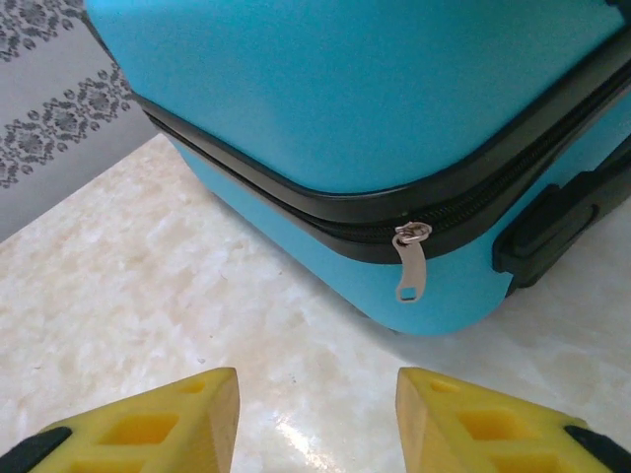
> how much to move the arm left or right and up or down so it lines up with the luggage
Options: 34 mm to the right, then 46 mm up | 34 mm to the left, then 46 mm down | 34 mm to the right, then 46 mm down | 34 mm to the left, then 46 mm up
34 mm to the right, then 46 mm up
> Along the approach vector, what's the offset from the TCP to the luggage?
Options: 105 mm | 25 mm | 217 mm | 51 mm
51 mm
